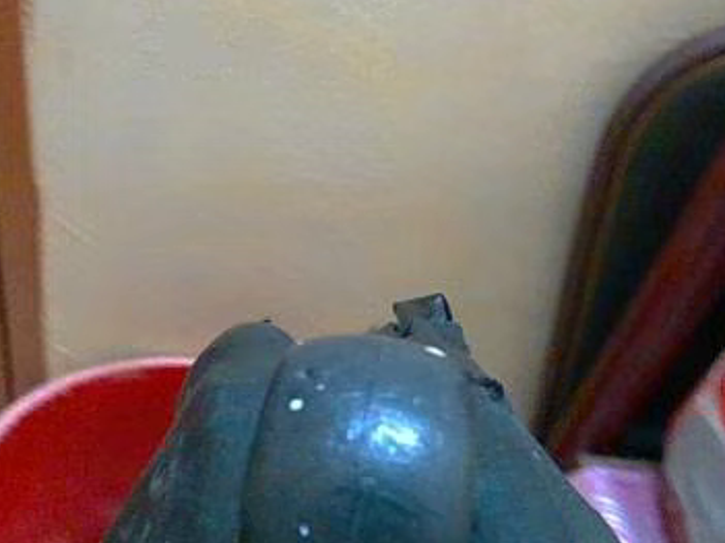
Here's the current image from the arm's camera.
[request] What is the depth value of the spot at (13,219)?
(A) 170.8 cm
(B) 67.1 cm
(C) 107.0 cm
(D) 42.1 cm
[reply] B
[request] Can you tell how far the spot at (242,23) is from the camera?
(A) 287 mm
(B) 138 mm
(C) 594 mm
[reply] C
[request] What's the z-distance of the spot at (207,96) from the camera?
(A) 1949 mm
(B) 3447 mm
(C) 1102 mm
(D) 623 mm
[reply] D
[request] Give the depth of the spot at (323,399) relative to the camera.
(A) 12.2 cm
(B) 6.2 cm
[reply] B
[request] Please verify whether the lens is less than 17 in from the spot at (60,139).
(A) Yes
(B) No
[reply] B
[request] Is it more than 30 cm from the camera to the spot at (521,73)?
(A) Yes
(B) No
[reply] A
